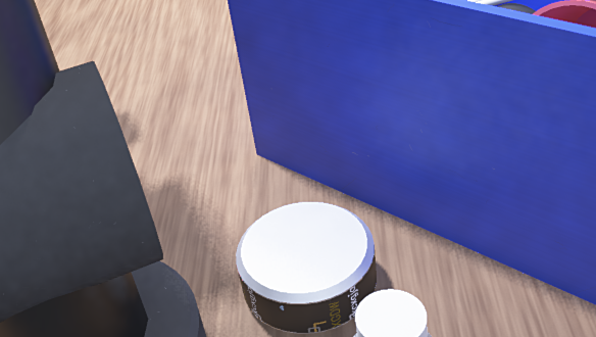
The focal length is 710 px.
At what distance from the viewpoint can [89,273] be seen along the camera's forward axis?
1.044ft

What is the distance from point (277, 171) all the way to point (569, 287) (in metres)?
0.23

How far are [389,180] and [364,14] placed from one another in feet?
0.40

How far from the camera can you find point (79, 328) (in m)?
0.35

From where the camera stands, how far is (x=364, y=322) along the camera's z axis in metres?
0.31

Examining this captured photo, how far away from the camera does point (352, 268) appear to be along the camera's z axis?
416 millimetres

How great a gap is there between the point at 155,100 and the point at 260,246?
0.26 meters

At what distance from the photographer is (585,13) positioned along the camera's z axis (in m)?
0.50

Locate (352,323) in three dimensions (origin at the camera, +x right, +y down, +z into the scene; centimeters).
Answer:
(3.2, 9.2, 43.0)

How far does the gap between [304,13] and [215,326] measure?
0.659 feet

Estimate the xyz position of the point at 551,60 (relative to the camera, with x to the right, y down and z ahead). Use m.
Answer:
(0.123, -0.052, 0.348)

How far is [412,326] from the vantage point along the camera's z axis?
30.2 centimetres

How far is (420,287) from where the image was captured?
0.45m

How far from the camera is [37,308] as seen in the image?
32.9 cm

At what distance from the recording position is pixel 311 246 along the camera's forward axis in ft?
1.42

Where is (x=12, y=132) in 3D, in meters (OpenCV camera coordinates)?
(-0.120, -0.015, 0.296)
